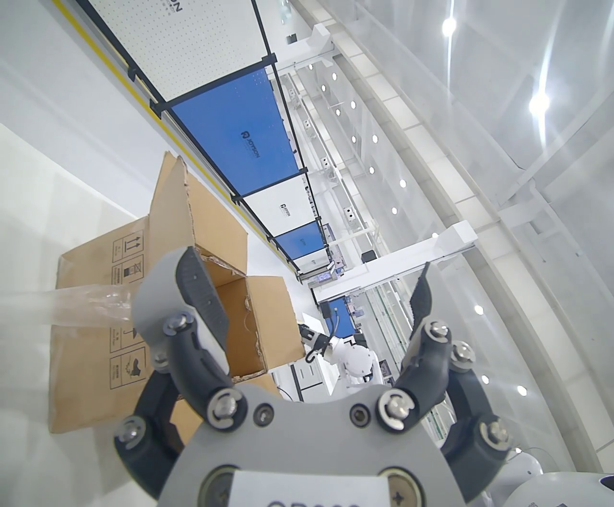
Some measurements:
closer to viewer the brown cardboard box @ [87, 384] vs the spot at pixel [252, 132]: the brown cardboard box @ [87, 384]
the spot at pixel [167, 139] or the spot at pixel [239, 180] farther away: the spot at pixel [239, 180]
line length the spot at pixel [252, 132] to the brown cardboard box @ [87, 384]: 2.80 m
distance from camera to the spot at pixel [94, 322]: 0.25 m
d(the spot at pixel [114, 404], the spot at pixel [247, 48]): 2.51 m
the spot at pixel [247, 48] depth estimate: 1.84 m
